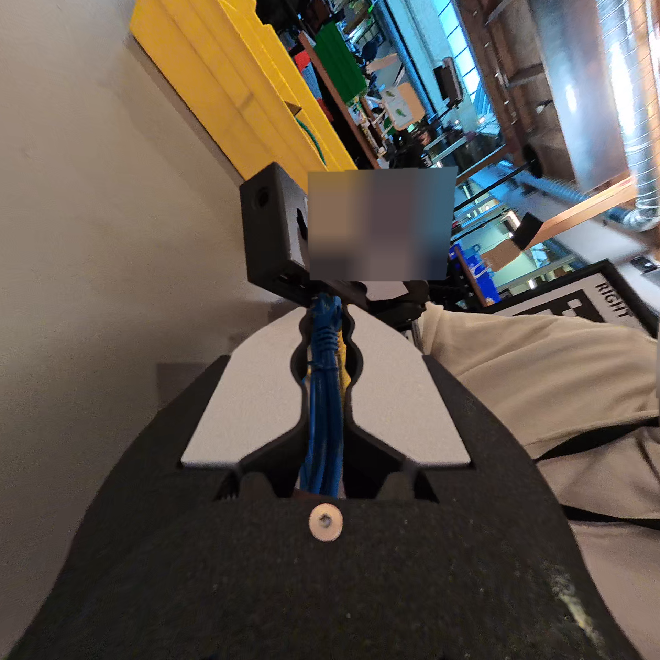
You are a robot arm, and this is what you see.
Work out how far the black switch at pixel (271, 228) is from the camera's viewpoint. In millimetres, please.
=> 119
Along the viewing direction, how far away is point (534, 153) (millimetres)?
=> 3053
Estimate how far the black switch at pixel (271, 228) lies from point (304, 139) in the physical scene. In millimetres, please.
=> 272
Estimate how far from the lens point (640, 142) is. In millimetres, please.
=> 2738
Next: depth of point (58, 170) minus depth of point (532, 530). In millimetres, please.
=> 134
